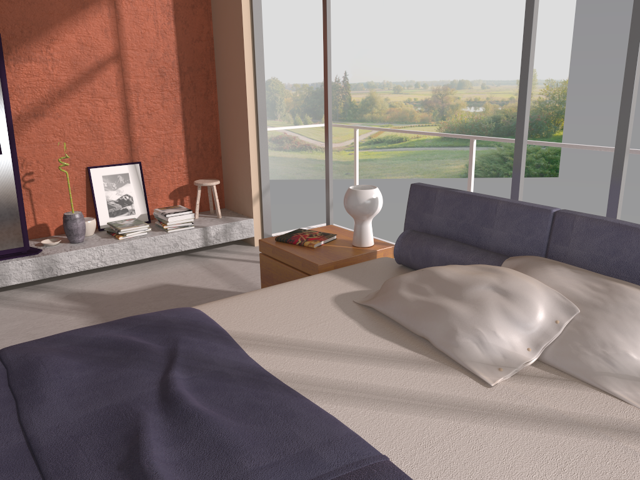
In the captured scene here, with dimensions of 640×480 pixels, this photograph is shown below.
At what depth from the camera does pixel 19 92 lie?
432 cm

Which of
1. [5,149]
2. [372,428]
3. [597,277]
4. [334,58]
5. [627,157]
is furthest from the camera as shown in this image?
[334,58]

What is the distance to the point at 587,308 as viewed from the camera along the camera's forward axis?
1.89 m

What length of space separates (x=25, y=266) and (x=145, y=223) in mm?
976

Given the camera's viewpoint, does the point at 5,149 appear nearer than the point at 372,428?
No

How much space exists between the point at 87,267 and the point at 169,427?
3202 millimetres

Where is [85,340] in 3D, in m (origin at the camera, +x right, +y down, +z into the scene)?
(-0.86, 0.37, 2.04)

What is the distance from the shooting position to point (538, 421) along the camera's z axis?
1.55 m

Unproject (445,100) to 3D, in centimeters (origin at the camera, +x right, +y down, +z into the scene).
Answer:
(477, -527, 2099)

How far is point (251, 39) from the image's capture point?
4750 mm

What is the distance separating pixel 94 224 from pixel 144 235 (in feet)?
1.41

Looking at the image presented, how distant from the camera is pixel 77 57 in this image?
4.51 m

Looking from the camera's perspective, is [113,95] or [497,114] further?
[497,114]

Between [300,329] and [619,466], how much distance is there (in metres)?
1.15

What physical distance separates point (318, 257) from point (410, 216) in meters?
0.54

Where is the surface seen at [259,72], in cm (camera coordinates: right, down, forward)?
(-53, -146, 483)

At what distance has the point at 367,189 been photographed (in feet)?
10.6

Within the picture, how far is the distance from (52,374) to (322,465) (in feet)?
3.14

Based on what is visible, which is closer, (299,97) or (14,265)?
(14,265)

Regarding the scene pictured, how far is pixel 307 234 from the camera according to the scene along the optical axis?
339 cm

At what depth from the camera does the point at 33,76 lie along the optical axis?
14.3 ft

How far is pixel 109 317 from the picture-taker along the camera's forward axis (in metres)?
3.71

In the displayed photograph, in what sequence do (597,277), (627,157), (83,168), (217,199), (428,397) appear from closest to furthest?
(428,397) → (597,277) → (627,157) → (83,168) → (217,199)
